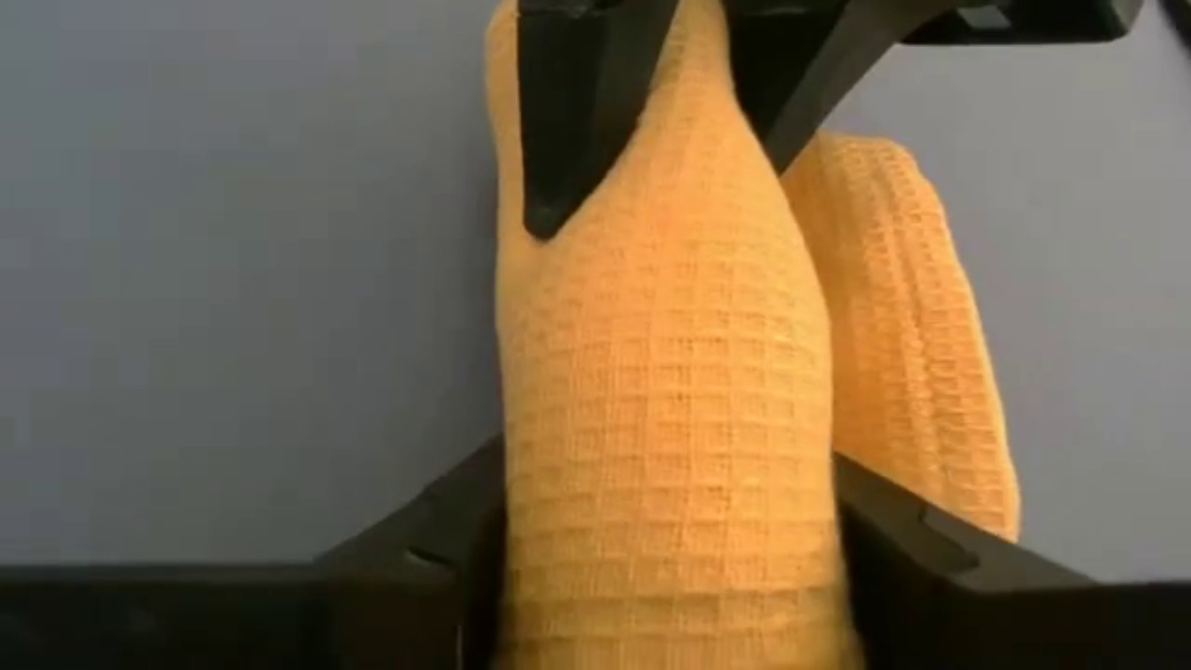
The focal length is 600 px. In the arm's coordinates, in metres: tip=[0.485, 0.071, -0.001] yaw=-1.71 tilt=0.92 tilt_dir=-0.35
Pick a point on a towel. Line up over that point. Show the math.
Towel: pixel (652, 375)
Spot straight below the gripper: (655, 440)
Offset right in the image ≈ -0.015 m
Offset up in the image ≈ -0.008 m, ignoring height (the point only appears above the landing spot because of the viewpoint)
Image right, in the arm's axes = (cos(yaw), sin(yaw)) = (cos(-1.71), sin(-1.71)) = (-0.139, -0.990)
Image up, in the arm's axes = (-sin(yaw), cos(yaw)) = (0.990, -0.139)
Move = offset right × image right + offset up × image up = -0.015 × (-0.139, -0.990) + (-0.008) × (0.990, -0.139) = (-0.006, 0.016) m
New position = tip + move = (0.485, 0.071) + (-0.006, 0.016) = (0.479, 0.087) m
Length of the move = √((-0.006)² + 0.016²) = 0.017 m
Lined up before the move (within 0.02 m)? 0.017 < 0.02, so yes
